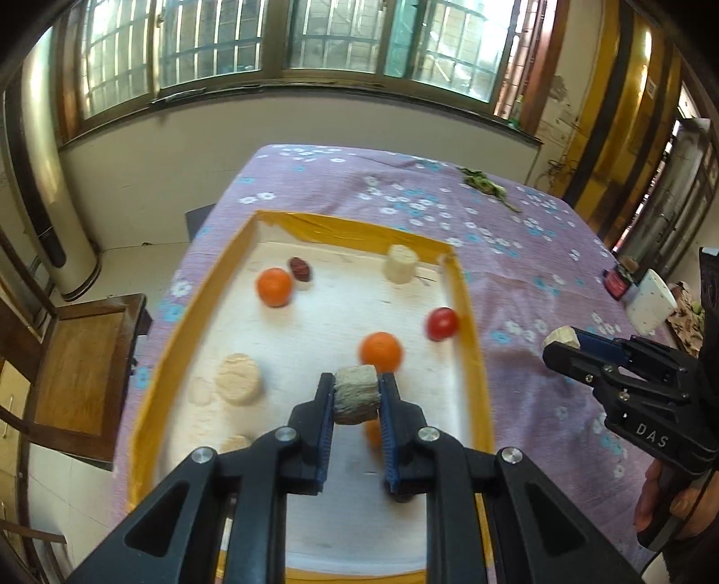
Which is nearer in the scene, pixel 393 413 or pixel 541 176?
pixel 393 413

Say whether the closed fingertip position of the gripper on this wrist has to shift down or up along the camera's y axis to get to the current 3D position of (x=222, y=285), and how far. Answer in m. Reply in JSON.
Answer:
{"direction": "up", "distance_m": 0.057}

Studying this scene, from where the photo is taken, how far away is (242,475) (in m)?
0.064

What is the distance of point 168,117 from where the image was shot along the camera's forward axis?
2.695 feet

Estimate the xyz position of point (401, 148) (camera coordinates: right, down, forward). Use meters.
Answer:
(0.218, -0.748, 1.118)

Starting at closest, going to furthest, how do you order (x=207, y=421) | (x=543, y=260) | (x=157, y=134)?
(x=207, y=421)
(x=543, y=260)
(x=157, y=134)

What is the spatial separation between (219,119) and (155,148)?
1.243 ft

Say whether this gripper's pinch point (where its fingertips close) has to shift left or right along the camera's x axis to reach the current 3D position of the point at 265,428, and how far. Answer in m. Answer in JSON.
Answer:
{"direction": "left", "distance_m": 0.064}

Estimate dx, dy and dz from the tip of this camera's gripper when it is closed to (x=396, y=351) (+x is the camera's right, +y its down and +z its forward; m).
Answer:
(0.032, -0.002, 0.079)

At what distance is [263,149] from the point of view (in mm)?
521

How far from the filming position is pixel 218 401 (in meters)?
0.181

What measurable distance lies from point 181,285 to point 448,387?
11.08 inches

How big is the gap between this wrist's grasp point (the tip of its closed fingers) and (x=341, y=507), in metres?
0.100

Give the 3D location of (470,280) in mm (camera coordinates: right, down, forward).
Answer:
(138, -34, 311)

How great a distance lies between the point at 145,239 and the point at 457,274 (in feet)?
5.876

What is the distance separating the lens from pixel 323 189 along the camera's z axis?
402 millimetres

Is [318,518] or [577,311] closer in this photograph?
[318,518]

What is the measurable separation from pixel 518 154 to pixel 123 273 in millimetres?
2323

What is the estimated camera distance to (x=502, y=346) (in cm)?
25.5

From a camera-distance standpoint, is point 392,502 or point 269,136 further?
point 269,136

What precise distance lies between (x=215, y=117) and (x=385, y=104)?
0.759 meters

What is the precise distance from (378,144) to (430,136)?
252 millimetres

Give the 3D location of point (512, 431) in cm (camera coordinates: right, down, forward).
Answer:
(14.0, 10.9, 19.9)

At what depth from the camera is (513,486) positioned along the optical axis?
0.170 ft

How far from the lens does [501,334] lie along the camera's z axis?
0.267 m

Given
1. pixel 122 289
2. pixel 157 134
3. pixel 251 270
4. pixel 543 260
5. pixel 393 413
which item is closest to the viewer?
pixel 393 413

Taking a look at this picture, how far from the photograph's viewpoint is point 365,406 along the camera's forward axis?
104 mm
